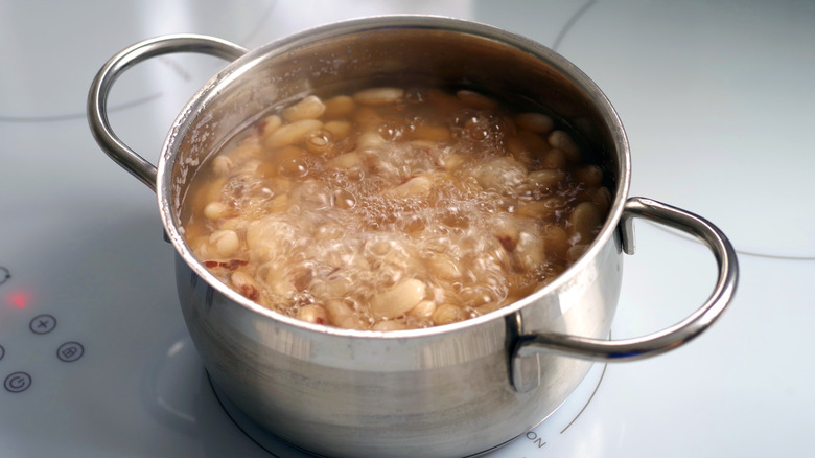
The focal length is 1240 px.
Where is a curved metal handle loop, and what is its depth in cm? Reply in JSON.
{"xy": [661, 336], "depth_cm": 37.1}
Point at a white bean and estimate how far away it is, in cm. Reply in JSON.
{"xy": [399, 298], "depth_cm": 41.8}
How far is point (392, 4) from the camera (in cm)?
62.0
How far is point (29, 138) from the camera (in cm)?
54.2
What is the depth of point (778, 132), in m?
0.540
